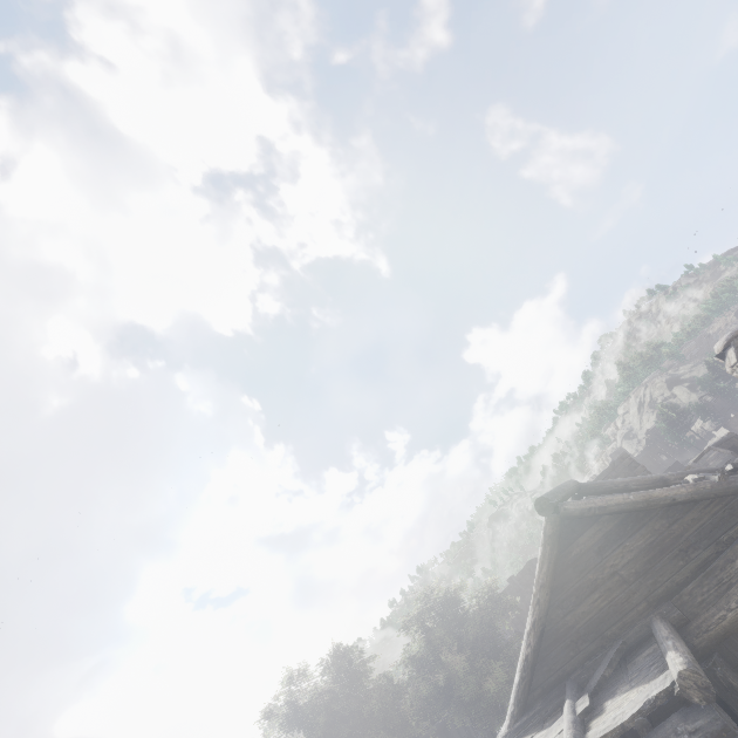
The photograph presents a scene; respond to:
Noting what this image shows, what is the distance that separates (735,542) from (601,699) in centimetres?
388

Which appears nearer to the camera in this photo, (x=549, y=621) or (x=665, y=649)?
(x=665, y=649)

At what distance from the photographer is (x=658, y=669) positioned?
633 cm

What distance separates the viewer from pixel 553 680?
818 centimetres

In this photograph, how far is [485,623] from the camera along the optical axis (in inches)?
970

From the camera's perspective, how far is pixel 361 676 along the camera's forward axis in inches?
1144

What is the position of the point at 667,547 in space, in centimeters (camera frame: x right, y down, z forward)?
(612, 369, 769)

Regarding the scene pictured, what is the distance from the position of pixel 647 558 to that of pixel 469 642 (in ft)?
67.2

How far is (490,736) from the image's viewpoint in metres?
31.2

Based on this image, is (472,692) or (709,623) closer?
(709,623)

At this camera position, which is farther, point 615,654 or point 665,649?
point 615,654

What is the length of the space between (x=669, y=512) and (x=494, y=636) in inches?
903

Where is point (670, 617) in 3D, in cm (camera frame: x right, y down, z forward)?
(587, 486, 729)

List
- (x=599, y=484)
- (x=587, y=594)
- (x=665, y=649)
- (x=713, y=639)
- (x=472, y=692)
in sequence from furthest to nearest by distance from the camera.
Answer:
(x=472, y=692) > (x=599, y=484) > (x=587, y=594) > (x=713, y=639) > (x=665, y=649)

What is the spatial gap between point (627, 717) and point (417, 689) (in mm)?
22028

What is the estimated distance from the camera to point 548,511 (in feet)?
28.5

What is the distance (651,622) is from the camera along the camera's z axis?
7318 mm

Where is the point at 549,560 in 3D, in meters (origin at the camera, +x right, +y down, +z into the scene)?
(4.13, 4.39, 8.54)

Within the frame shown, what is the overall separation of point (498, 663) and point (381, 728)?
11.5 meters

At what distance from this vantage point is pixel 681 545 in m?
7.58

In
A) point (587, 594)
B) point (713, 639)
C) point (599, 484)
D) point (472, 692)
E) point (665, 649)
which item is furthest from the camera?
point (472, 692)

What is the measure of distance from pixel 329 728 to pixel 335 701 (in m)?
1.42

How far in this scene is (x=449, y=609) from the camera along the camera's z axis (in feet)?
80.5
